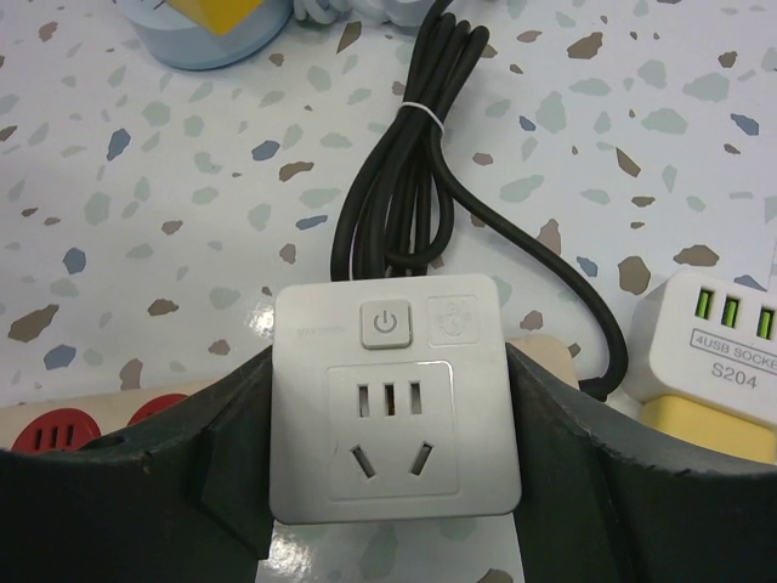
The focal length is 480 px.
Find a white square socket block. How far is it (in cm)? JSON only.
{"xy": [390, 434], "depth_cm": 11.6}
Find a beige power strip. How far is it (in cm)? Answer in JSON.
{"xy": [37, 428], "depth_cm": 16.7}
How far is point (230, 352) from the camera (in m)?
0.20
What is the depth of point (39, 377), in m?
0.20
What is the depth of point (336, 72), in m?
0.24
